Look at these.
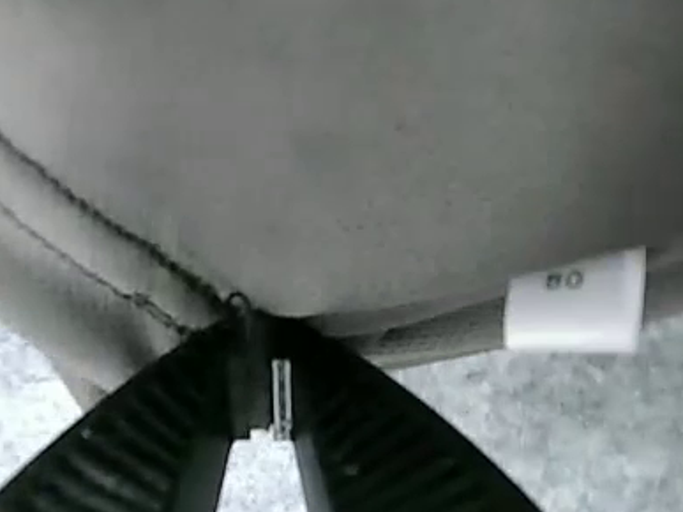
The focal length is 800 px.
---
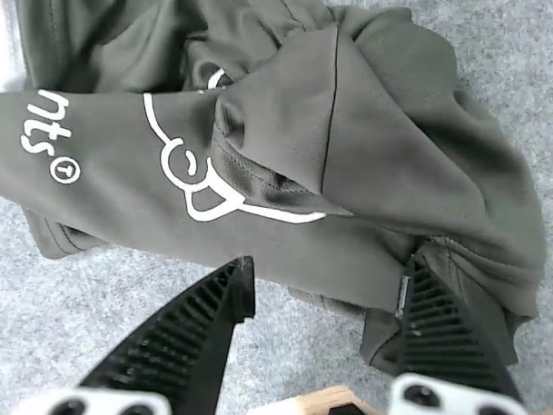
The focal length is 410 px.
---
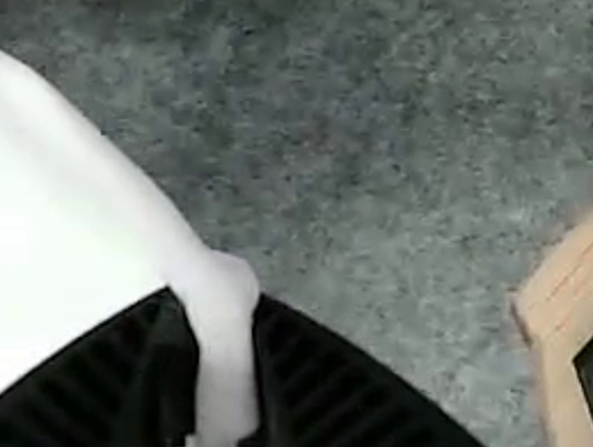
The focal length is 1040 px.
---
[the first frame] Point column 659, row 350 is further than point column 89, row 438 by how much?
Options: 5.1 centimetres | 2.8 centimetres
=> 2.8 centimetres
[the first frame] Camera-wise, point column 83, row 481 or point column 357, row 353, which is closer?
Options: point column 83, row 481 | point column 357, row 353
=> point column 83, row 481
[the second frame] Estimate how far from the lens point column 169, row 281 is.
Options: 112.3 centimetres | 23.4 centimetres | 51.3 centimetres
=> 23.4 centimetres
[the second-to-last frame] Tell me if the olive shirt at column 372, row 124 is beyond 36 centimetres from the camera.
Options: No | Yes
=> No
